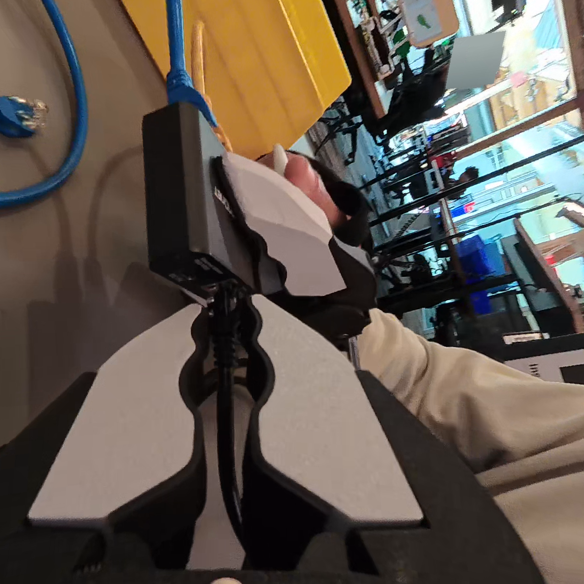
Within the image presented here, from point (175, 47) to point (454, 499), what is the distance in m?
0.159

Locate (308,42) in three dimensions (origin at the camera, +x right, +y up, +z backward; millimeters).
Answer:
(10, 261, -456)

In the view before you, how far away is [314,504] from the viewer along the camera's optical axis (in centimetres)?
6.2

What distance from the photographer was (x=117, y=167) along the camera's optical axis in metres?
0.233

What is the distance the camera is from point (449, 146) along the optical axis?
3826 millimetres

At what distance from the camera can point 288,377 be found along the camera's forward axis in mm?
91

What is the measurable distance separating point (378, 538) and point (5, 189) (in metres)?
0.194

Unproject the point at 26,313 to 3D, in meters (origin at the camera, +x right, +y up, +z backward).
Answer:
(-0.115, -0.010, -0.149)

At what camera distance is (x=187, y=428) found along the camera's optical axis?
0.073 m

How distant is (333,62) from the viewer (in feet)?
1.515

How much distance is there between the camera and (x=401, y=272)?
3914 mm

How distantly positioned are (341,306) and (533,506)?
31.1 cm

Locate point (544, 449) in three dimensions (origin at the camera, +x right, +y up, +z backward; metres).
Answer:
(0.243, -0.160, -0.411)

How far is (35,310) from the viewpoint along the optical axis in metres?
0.154

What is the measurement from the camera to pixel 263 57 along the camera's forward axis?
287 mm
